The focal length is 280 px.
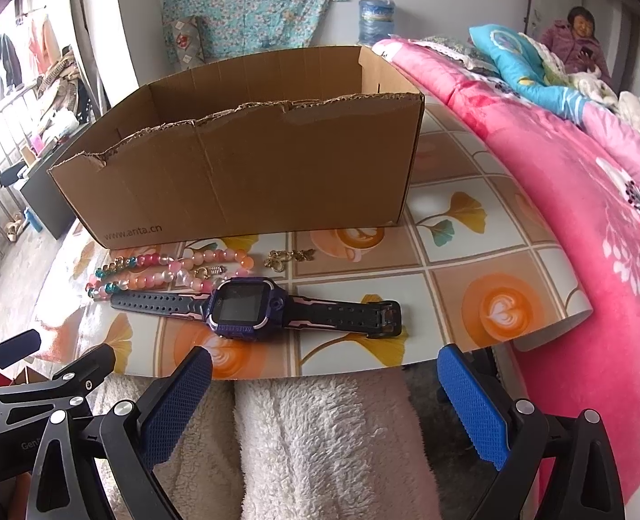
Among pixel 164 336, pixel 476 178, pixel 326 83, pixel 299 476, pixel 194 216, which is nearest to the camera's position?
pixel 299 476

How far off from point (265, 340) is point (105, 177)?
16.2cm

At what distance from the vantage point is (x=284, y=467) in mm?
133

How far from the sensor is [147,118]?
0.904 feet

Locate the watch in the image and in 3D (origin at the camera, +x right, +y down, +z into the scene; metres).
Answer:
(246, 308), at (-0.042, 0.028, 0.154)

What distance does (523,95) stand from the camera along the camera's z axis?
0.441 m

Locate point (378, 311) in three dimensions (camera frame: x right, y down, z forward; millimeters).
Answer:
(33, 30, 154)

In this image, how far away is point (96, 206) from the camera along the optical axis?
0.165 metres

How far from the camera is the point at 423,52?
20.89 inches

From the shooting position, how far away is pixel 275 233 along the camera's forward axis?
0.671 feet

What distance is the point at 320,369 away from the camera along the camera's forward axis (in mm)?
143

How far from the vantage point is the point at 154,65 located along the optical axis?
1278mm

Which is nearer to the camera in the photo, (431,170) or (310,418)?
(310,418)

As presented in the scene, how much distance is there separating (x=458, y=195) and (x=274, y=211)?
0.498ft

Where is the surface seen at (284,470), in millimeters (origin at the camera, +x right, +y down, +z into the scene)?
(-23, 129, 132)

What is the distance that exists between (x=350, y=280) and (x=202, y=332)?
3.96 inches

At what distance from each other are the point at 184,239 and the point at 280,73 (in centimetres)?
23.4

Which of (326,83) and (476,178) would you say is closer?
(476,178)

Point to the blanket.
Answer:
(588, 212)
